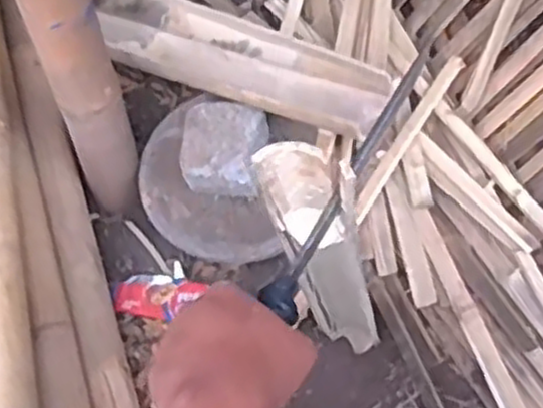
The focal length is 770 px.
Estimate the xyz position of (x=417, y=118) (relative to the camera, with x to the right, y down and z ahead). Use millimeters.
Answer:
(194, -114, 1006)

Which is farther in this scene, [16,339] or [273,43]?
[273,43]

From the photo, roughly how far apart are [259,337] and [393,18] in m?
0.72

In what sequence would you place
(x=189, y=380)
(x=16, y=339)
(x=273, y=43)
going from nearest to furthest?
(x=189, y=380) → (x=16, y=339) → (x=273, y=43)

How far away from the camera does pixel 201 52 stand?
101.1 centimetres

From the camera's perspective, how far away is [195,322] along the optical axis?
496 mm

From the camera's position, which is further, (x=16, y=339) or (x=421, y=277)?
(x=421, y=277)

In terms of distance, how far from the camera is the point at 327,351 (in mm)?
950

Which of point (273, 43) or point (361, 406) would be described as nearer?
point (361, 406)

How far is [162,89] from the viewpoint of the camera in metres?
1.11

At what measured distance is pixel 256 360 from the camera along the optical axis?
1.468 ft

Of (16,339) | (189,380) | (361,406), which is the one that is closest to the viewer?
(189,380)

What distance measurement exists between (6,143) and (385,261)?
0.47 meters

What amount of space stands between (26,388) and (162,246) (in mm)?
284

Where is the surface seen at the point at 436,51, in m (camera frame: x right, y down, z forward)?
(0.236, -0.218, 1.075)

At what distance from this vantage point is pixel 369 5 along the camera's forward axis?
41.32 inches

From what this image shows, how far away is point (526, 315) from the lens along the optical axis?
2.990 feet

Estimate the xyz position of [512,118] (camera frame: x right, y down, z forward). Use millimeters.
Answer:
(312, -111, 975)

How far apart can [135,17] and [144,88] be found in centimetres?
11.7

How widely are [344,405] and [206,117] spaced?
14.94 inches

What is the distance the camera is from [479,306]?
922 millimetres

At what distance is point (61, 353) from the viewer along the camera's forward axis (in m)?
0.85

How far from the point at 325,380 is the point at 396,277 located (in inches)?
6.01
